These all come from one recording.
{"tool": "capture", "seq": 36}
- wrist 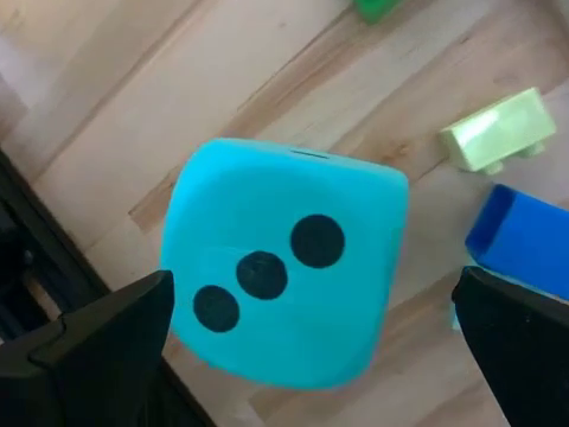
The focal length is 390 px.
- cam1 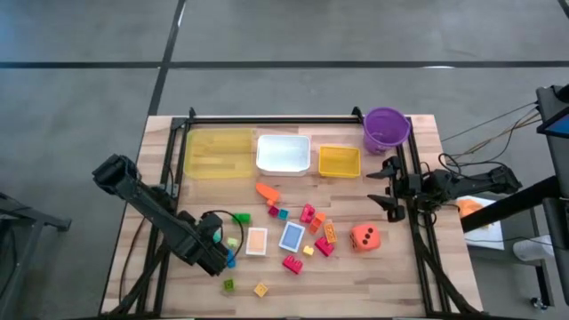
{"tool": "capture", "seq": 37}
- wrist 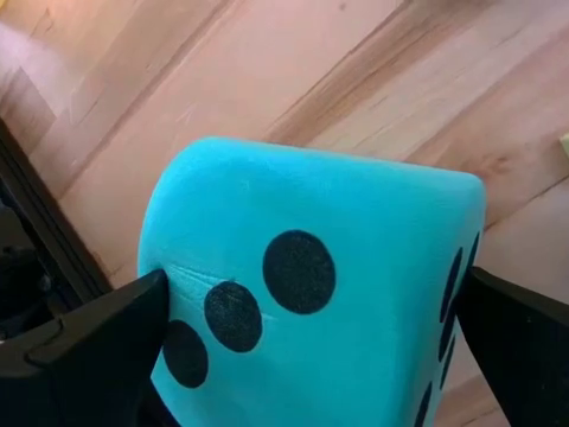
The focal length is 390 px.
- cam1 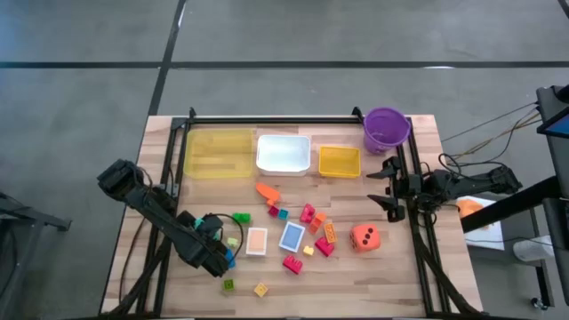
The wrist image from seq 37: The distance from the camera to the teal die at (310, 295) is 8 cm.
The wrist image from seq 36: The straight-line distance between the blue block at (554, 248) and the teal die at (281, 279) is 11 cm.
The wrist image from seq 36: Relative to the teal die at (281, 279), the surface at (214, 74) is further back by 7 cm.
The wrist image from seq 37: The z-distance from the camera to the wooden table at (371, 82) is 14 cm.
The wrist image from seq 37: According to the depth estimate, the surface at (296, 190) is 8 cm from the camera.
